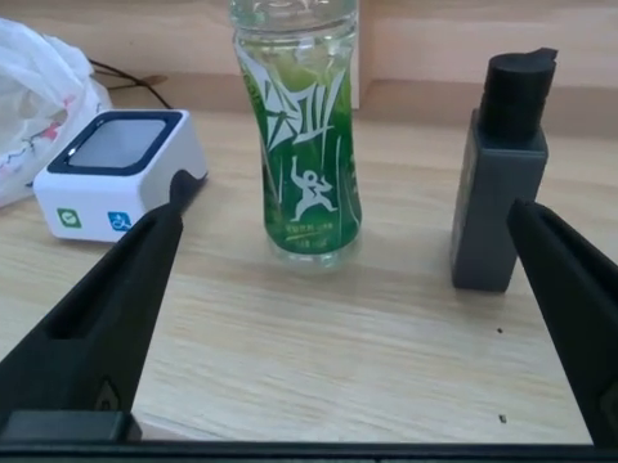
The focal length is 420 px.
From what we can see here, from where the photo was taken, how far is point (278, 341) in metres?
0.269

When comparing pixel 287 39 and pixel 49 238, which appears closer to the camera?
pixel 287 39

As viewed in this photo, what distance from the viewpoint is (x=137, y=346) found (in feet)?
0.299

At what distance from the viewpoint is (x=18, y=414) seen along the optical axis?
0.202ft

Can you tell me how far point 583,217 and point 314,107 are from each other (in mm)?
246

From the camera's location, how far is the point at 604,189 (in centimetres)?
35.3

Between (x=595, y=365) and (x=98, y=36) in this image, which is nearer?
(x=595, y=365)

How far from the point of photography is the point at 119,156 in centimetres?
33.9

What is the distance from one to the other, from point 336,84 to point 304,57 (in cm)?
2.5

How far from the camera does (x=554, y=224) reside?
0.352 feet

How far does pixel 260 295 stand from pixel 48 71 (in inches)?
17.49

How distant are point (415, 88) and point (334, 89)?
1.147ft

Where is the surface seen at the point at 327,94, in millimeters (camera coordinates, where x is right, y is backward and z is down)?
(10, -224, -73)

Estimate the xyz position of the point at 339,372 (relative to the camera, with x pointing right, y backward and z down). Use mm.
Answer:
(18, -249, 84)

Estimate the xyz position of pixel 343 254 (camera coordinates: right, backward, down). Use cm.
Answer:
(2.4, -29.7, 1.6)

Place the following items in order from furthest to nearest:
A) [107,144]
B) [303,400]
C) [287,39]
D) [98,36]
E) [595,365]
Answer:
[98,36] > [107,144] > [303,400] > [287,39] > [595,365]

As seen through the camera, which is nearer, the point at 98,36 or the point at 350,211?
the point at 350,211

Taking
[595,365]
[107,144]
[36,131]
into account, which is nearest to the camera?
[595,365]

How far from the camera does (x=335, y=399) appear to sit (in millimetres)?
237

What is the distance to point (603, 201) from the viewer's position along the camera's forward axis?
34.2cm

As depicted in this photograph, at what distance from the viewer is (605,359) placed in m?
0.080

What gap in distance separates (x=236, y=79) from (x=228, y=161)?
251 millimetres

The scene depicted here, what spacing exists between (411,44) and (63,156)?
42.4 cm
